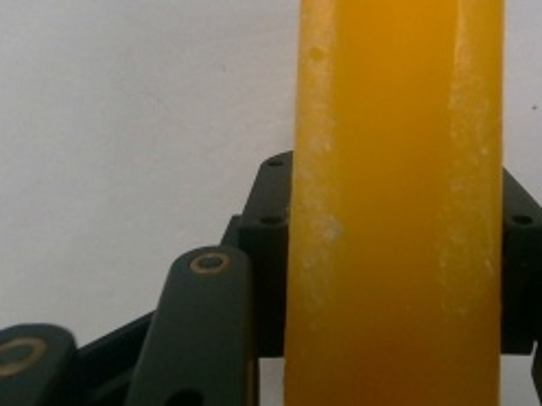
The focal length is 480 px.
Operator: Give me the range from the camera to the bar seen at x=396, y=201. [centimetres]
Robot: 6.8 cm
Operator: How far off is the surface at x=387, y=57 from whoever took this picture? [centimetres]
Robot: 6.9 cm
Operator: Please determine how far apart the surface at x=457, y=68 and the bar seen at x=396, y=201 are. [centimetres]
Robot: 2.2 cm
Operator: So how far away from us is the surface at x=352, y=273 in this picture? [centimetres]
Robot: 6.8 cm
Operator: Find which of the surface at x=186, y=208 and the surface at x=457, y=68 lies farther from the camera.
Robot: The surface at x=186, y=208
